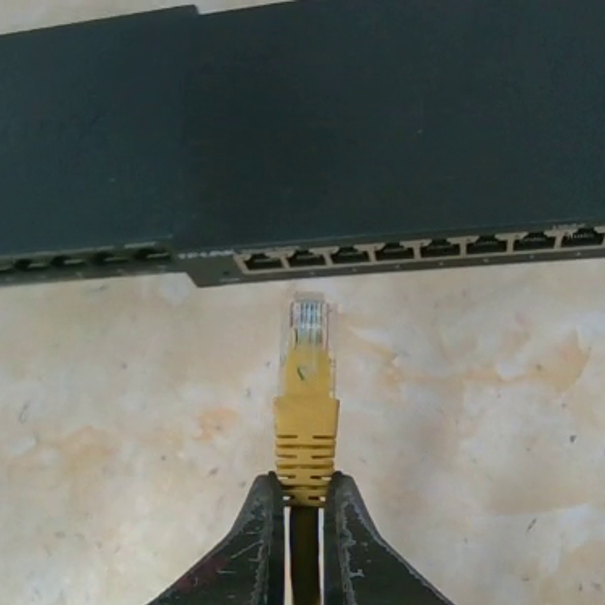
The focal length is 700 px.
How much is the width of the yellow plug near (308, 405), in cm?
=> 1.2 cm
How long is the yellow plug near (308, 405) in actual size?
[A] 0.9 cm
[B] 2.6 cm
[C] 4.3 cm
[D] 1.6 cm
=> [C] 4.3 cm
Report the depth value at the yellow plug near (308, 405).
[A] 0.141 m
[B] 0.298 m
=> [A] 0.141 m
